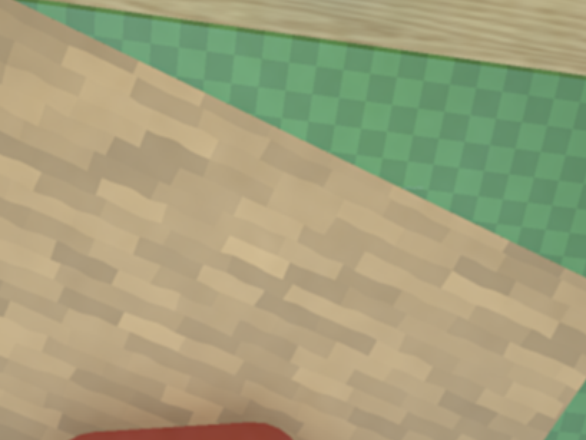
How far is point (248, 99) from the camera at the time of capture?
0.766 feet

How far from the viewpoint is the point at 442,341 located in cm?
26.6

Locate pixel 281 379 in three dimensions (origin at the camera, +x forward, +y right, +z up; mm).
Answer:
(267, -6, -76)

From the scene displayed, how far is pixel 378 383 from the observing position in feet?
0.886

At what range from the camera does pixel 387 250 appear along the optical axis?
9.96 inches

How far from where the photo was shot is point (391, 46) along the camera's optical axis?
0.935m

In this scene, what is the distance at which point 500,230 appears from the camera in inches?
9.99

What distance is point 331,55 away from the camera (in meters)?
0.231

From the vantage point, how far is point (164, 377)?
0.864 feet

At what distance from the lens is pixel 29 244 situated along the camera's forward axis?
0.799ft
